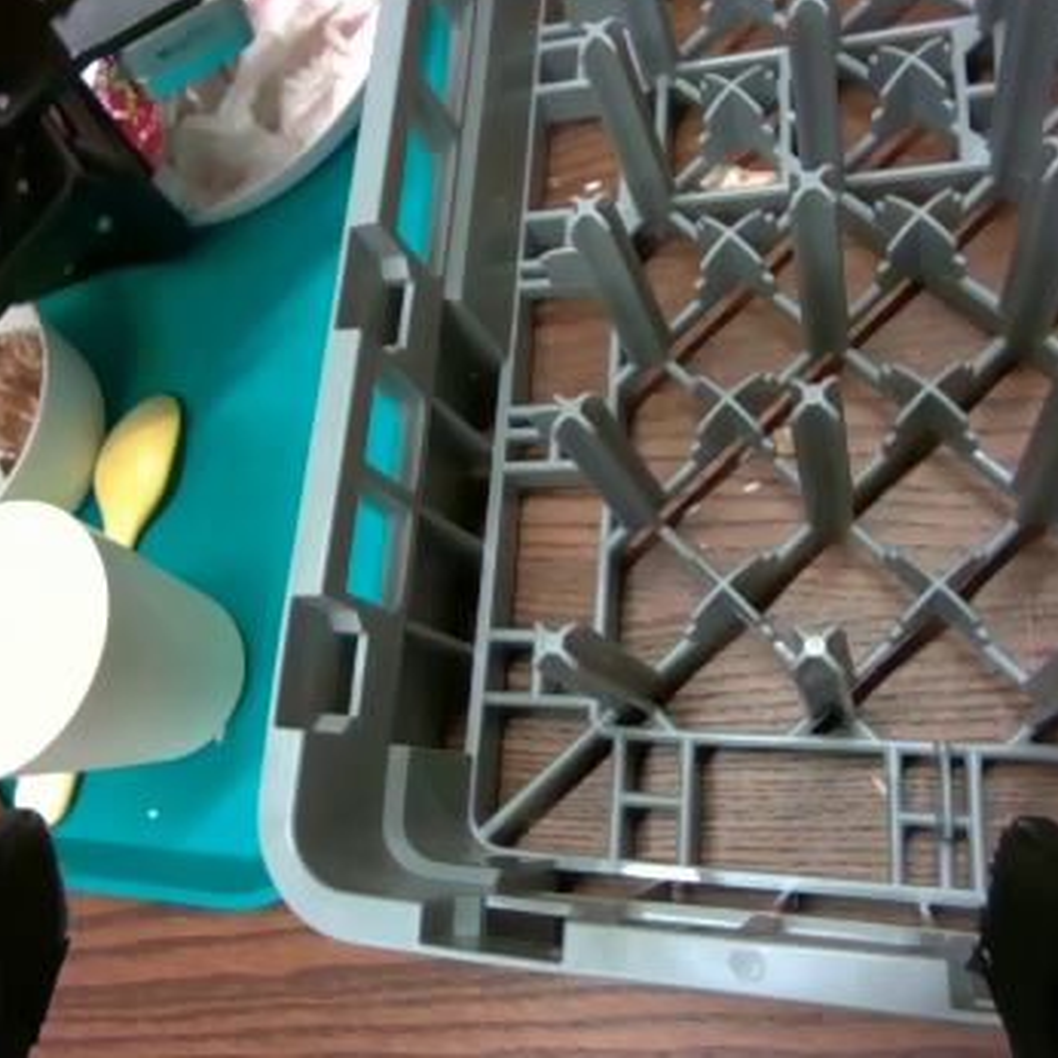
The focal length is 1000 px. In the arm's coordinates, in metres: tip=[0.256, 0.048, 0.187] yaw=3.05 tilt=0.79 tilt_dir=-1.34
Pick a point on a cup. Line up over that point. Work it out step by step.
Cup: at (53, 677)
Spot straight below the gripper: (741, 840)
Gap right in the image ≈ -0.168 m
Gap up in the image ≈ 0.040 m
Image right, in the arm's axes = (cos(yaw), sin(yaw)) = (cos(3.05), sin(3.05)) = (-0.996, 0.091)
Image up, in the arm's axes = (-sin(yaw), cos(yaw)) = (-0.091, -0.996)
Move = gap right · image right + gap up · image up = -0.168 · (-0.996, 0.091) + 0.040 · (-0.091, -0.996) = (0.164, -0.055) m
Goal = tip + move = (0.256, 0.048) + (0.164, -0.055) = (0.420, -0.007) m
Distance to move = √(0.164² + (-0.055)²) = 0.173 m
Lined up already (within 0.02 m)? 0.173 ≥ 0.02, so no
